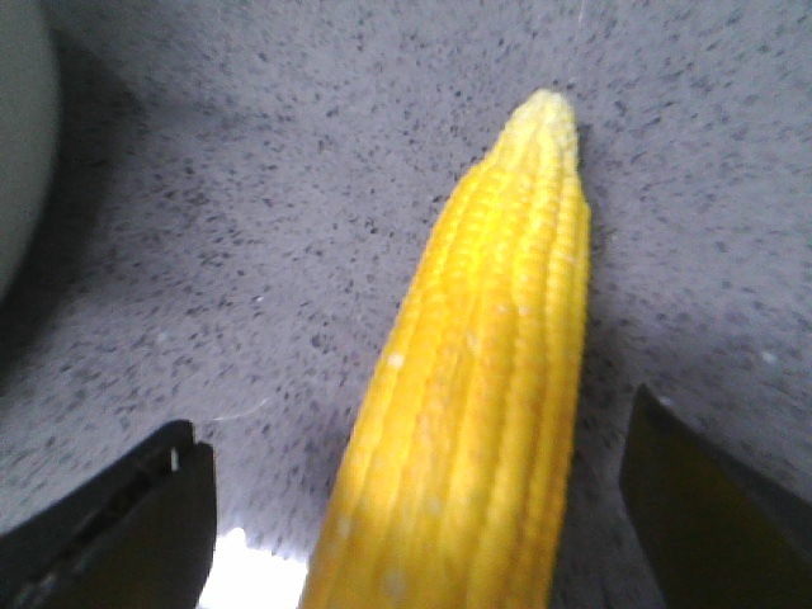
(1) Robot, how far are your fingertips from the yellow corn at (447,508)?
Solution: Close to 1.5 cm.
